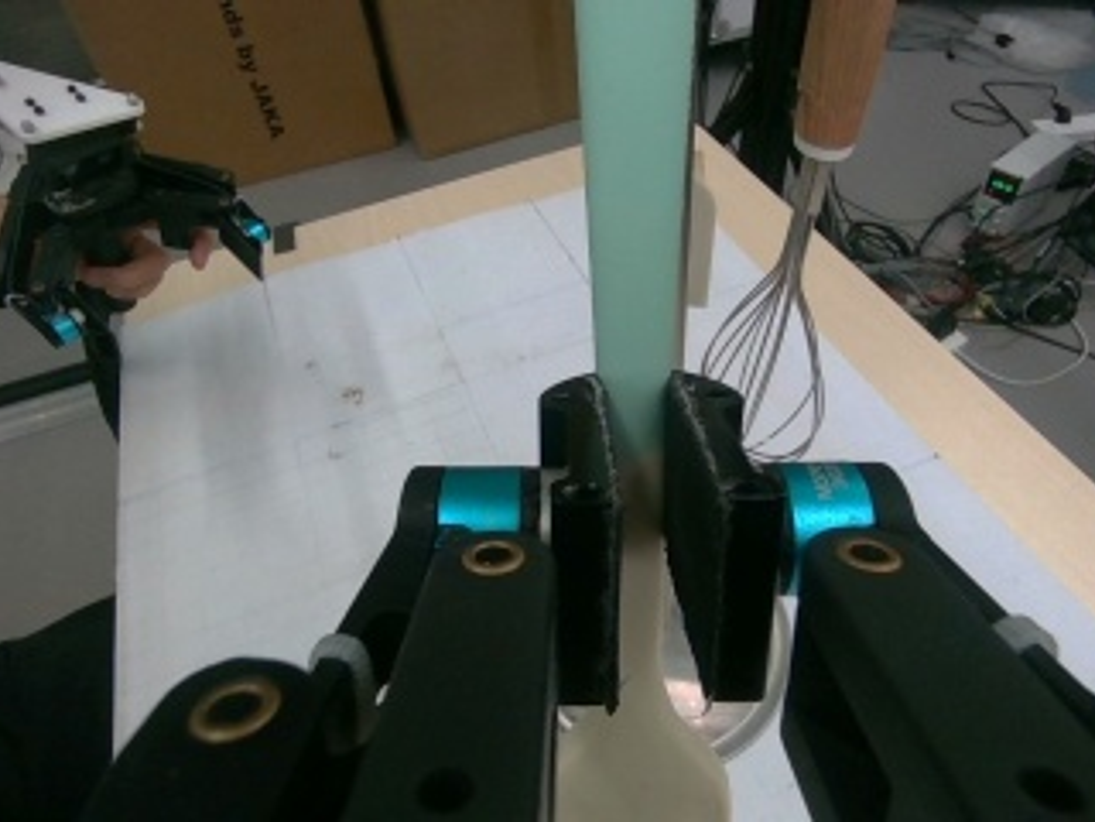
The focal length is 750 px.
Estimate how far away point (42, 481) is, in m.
1.359
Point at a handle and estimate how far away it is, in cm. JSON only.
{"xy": [857, 56], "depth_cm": 19.1}
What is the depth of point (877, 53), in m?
0.193
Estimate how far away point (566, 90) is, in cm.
202.1
